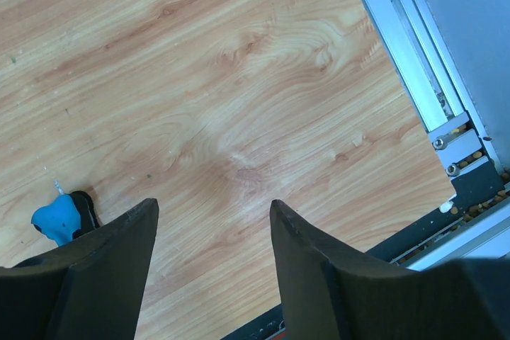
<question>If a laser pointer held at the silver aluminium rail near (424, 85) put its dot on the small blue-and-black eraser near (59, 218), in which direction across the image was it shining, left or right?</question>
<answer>left</answer>
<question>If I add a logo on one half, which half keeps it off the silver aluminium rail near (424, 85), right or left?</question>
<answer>left</answer>
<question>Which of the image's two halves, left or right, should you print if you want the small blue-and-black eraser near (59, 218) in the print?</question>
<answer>left</answer>
